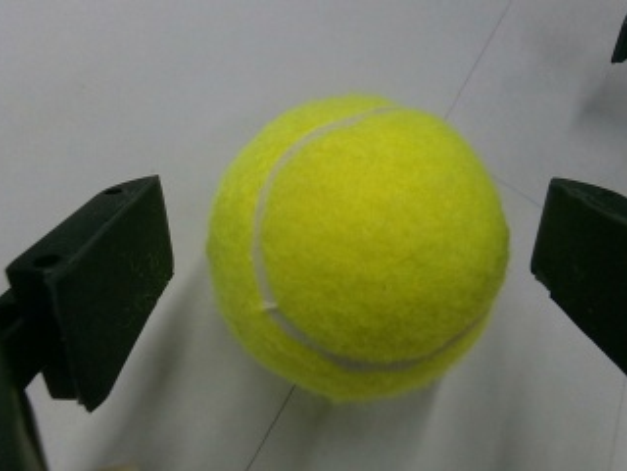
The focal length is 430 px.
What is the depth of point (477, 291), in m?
0.075
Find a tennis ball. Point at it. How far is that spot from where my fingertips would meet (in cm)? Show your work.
Where the fingertips would meet: pixel (344, 217), depth ≈ 10.8 cm
Tennis ball: pixel (357, 238), depth ≈ 6.8 cm
Forward = object depth - fingertip depth = 6.8 - 10.8 = -4.0 cm
Right of the fingertips ≈ 0.0 cm
Down from the fingertips ≈ 0.5 cm
Distance = √(forward² + right² + down²) = √((-4.0)² + 0.0² + 0.5²) = 4.0 cm
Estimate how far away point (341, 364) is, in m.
0.075
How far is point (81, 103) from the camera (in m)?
0.136
